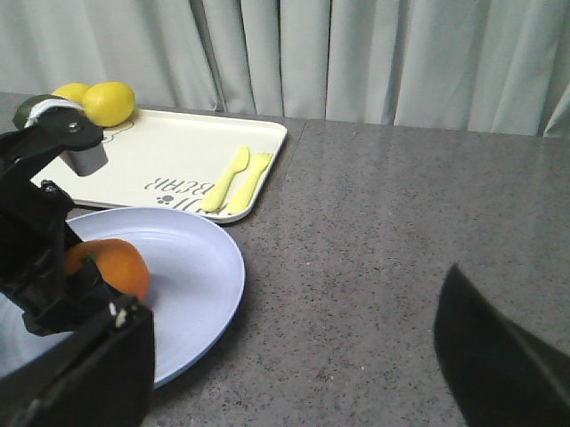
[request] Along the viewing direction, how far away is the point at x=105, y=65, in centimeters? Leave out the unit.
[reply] 77.1
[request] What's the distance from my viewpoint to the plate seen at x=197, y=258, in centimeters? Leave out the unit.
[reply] 43.0
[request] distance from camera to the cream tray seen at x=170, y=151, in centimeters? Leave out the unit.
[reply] 62.2
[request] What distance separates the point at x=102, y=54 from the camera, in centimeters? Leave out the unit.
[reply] 76.0
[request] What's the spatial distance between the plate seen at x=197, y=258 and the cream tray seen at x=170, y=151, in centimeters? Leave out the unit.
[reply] 24.3
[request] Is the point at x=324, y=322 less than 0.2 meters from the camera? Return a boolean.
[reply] false
